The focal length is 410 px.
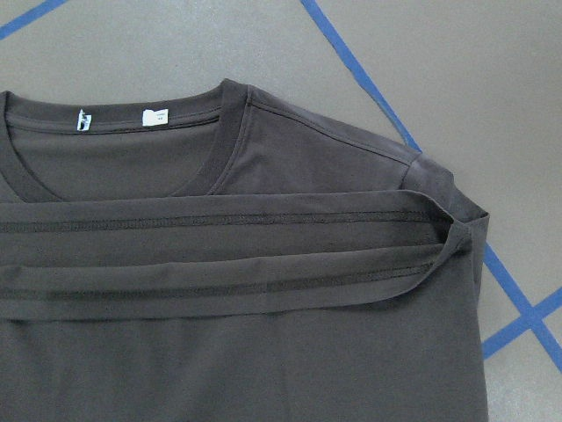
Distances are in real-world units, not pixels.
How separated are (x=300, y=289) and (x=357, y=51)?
0.187 meters

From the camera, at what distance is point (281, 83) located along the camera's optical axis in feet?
1.024

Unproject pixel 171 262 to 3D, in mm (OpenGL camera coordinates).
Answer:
(-79, -38, -291)

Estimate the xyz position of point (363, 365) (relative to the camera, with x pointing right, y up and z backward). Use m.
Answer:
(0.056, -0.107, -0.279)

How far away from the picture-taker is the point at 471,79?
1.022 feet

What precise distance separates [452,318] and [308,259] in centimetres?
10.8

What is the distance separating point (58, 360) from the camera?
278 millimetres

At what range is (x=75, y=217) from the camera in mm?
296

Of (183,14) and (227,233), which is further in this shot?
(183,14)

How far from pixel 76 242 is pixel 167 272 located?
0.070m

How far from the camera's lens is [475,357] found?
279 millimetres

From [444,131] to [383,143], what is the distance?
1.87 inches

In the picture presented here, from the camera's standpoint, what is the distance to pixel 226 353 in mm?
281

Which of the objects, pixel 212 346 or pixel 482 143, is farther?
pixel 482 143

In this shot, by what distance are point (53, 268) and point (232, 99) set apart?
0.179m

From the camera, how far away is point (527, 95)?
309mm

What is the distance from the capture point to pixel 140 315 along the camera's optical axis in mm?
285

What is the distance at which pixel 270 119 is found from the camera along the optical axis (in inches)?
12.10

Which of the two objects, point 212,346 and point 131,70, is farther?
point 131,70

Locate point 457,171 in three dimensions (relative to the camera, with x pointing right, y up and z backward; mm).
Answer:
(130, 28, -301)

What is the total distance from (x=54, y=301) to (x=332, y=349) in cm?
19.9
